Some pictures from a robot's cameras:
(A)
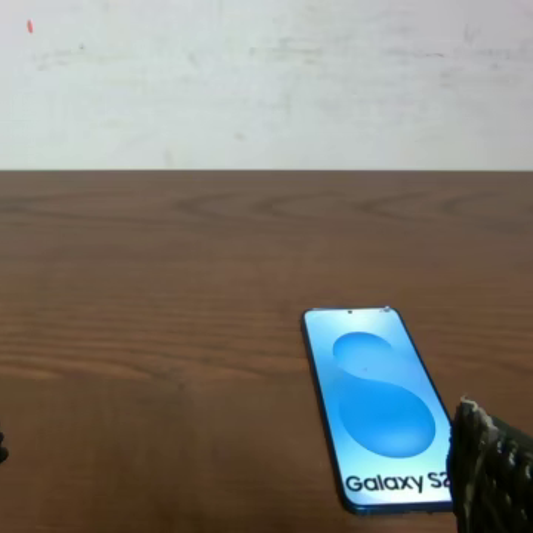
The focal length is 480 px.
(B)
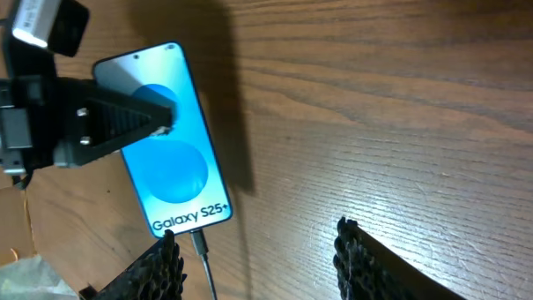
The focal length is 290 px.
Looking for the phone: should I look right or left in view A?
Right
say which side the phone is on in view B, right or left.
Left
